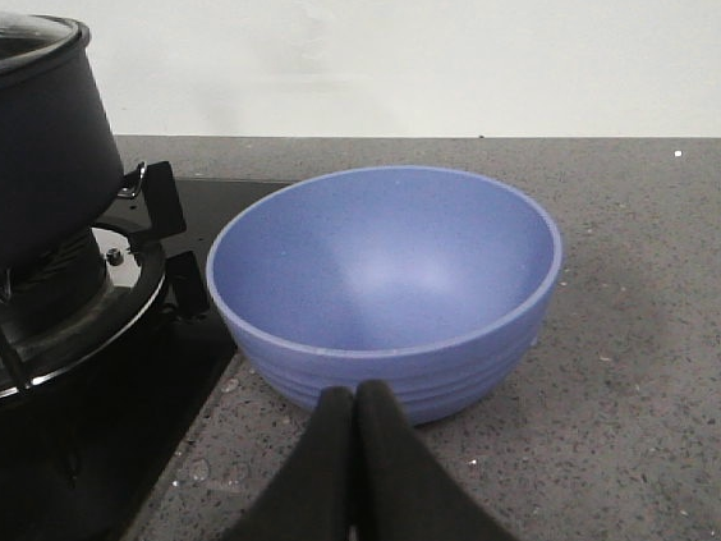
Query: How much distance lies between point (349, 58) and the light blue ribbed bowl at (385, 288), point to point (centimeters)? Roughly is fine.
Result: 28 centimeters
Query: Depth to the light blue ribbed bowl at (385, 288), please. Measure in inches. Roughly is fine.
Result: 13 inches
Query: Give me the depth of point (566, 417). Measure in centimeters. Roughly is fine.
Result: 27 centimeters
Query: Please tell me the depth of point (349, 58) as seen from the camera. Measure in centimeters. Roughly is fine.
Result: 53 centimeters
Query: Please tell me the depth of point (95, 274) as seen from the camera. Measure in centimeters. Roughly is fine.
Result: 35 centimeters
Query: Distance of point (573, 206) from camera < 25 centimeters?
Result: no
